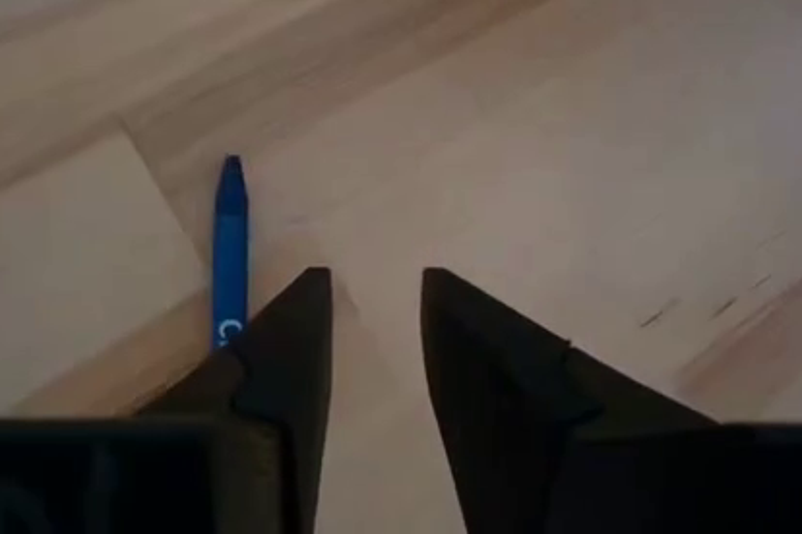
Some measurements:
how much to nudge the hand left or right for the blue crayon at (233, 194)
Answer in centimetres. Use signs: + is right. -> -3.2
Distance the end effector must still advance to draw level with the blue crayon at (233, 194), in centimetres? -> 4.1
